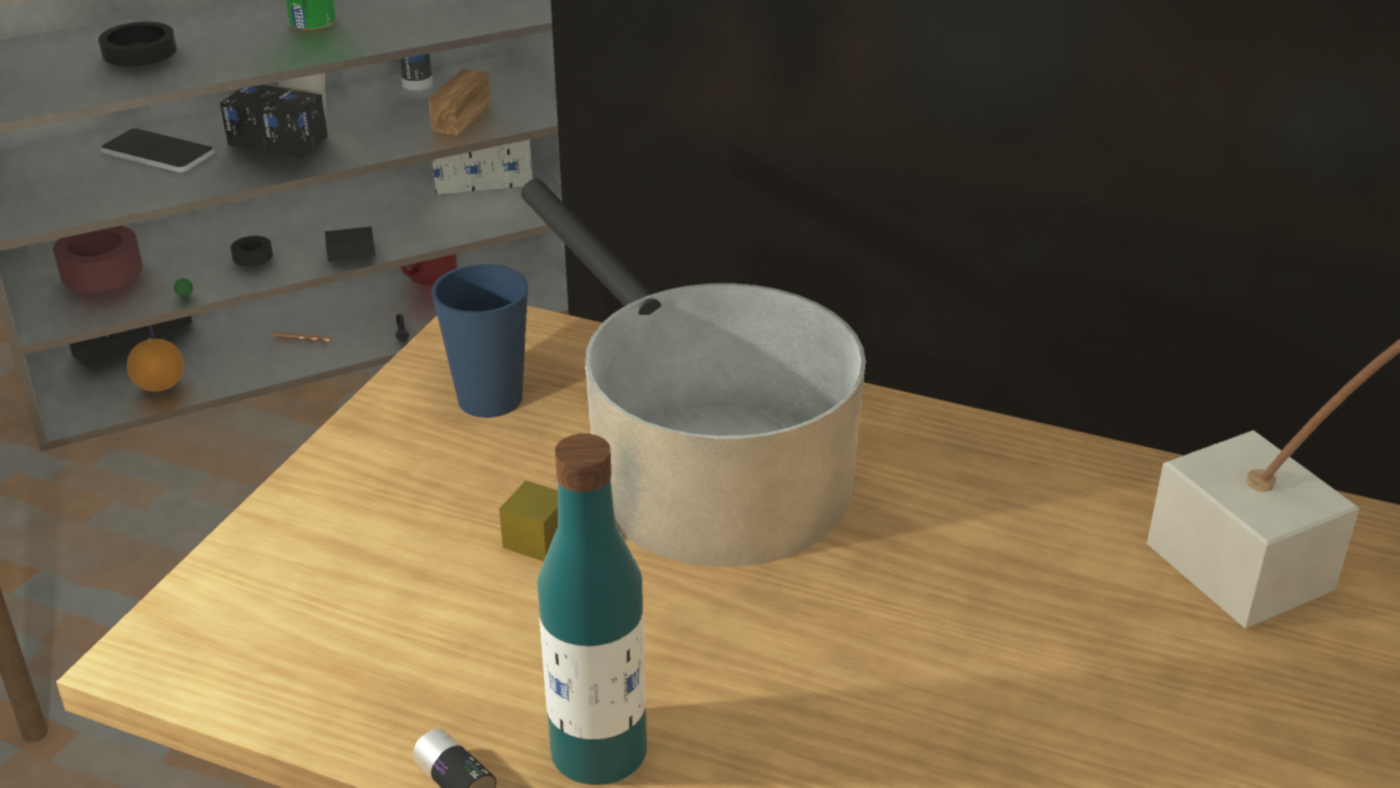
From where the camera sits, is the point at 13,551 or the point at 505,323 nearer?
the point at 505,323

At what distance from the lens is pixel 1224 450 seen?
44.08 inches

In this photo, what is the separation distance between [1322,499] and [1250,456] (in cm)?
5.9

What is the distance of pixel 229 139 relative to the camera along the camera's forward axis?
2326 mm

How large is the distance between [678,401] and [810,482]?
0.197 m

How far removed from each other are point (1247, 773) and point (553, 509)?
48.6 centimetres

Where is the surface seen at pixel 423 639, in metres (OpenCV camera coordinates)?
(-0.185, 0.164, 1.076)

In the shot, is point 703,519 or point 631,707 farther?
point 703,519

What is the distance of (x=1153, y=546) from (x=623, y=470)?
0.382 m

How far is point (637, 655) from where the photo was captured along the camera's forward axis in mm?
932

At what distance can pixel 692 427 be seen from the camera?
1.266 meters

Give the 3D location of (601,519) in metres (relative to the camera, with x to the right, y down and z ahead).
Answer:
(-0.054, 0.068, 0.876)

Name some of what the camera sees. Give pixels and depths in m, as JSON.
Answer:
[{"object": "battery", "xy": [450, 762], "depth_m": 0.953}, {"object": "block", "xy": [530, 520], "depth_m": 1.123}]

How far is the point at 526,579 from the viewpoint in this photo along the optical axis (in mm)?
1125

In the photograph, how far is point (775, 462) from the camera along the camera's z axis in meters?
1.087

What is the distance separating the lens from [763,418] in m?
1.275

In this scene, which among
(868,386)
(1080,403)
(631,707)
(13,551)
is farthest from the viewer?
(13,551)

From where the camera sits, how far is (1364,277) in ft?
4.392
